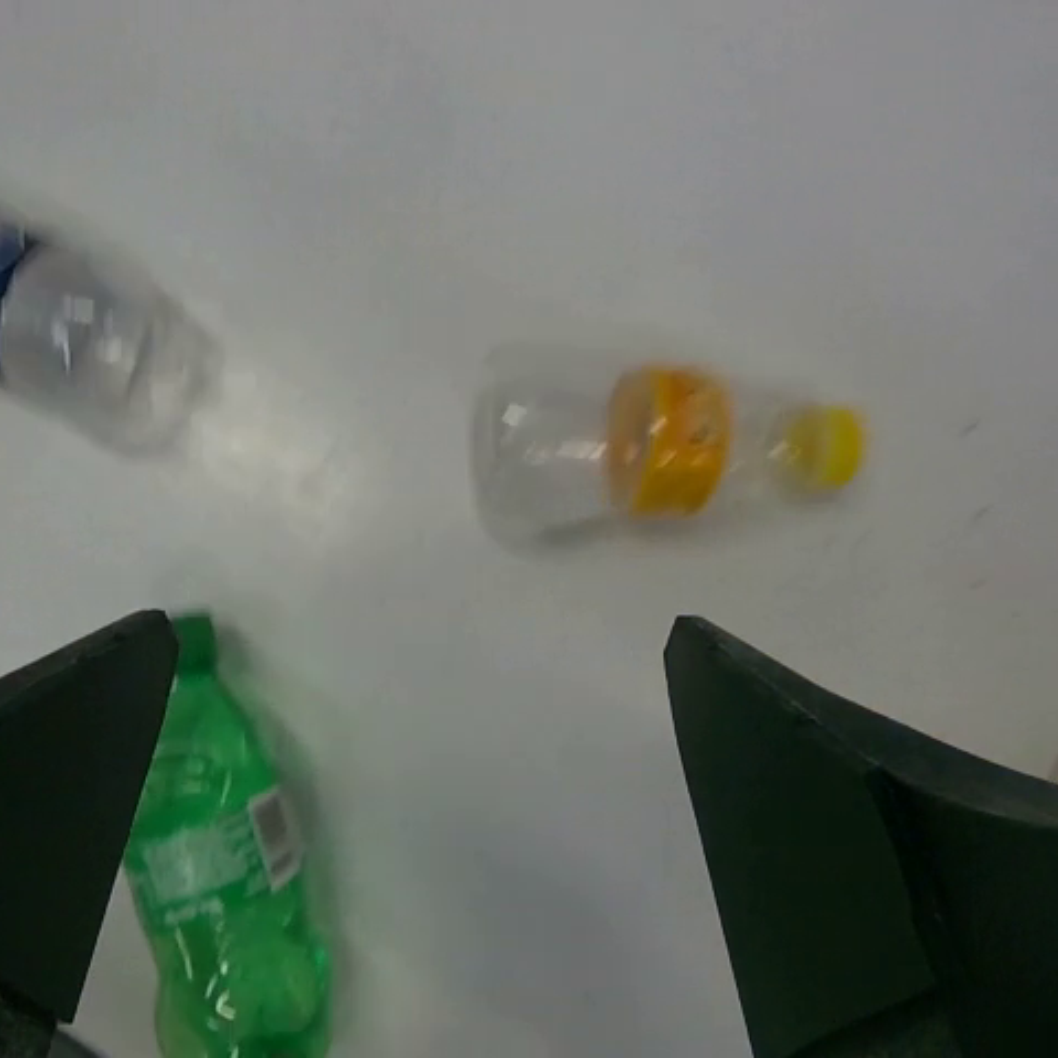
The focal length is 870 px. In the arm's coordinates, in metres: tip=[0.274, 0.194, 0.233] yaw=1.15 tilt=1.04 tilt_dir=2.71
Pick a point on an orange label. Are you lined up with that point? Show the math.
Orange label: pixel (651, 452)
Where the gripper would land if lowered vertically: (426, 657)
Gap right in the picture ≈ 0.080 m
Gap up in the picture ≈ 0.072 m
Picture right, in the arm's axes = (cos(yaw), sin(yaw)) = (cos(1.15), sin(1.15)) = (0.408, 0.913)
Picture up, in the arm's axes = (-sin(yaw), cos(yaw)) = (-0.913, 0.408)
Move = gap right * picture right + gap up * picture up = 0.080 * (0.408, 0.913) + 0.072 * (-0.913, 0.408) = (-0.033, 0.102) m
New position = tip + move = (0.274, 0.194) + (-0.033, 0.102) = (0.241, 0.296) m
Length of the move = sqrt((-0.033)^2 + 0.102^2) = 0.107 m
Lined up (within 0.02 m)? 0.107 >= 0.02, so no
